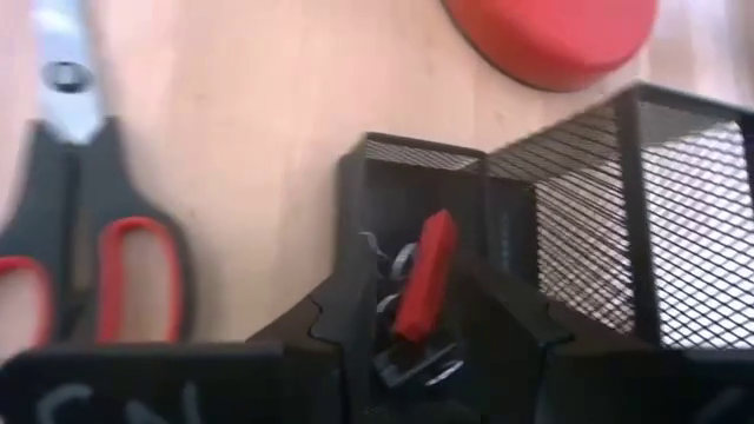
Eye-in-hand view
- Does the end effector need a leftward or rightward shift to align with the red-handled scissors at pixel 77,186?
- left
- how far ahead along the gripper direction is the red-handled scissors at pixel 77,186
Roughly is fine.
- 0.03 metres
